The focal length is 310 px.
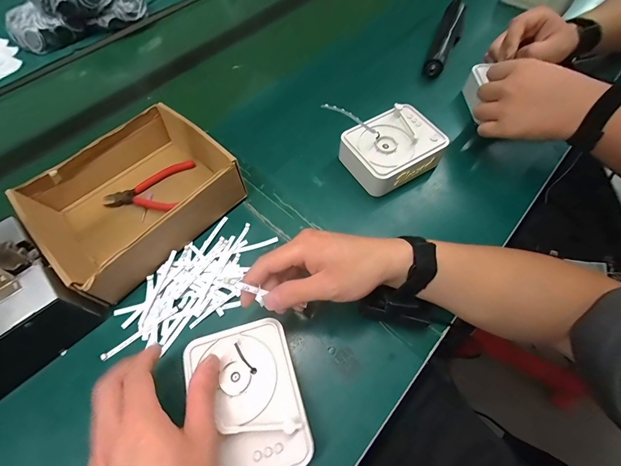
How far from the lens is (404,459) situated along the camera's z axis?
410 millimetres

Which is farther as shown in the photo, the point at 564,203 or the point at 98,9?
the point at 98,9

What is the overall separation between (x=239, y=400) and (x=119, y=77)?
80.1 centimetres

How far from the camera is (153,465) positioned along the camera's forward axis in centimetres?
20.3

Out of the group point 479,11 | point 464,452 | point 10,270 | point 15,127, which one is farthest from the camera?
point 479,11

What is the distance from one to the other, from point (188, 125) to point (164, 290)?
8.32 inches

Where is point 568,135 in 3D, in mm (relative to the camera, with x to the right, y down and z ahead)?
(306, -116, 370)

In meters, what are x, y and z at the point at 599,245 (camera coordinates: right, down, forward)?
(0.427, 0.017, 0.464)

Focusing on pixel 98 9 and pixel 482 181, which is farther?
pixel 98 9

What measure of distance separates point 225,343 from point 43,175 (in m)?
0.305

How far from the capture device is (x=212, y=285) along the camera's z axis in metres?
0.361

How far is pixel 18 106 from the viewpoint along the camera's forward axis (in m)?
0.611

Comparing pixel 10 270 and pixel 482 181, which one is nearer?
pixel 10 270

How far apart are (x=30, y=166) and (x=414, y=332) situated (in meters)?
0.729

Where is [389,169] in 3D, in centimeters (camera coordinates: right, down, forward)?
(10.2, -8.3, 39.8)

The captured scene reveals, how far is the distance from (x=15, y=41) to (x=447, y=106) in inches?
34.65

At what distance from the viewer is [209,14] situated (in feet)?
3.081

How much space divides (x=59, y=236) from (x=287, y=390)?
34.5cm

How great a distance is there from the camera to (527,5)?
2.060ft

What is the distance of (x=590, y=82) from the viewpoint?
0.355 meters

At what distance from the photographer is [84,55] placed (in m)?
0.650

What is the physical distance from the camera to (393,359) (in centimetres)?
33.2

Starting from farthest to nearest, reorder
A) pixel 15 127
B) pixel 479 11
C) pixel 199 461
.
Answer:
pixel 479 11, pixel 15 127, pixel 199 461
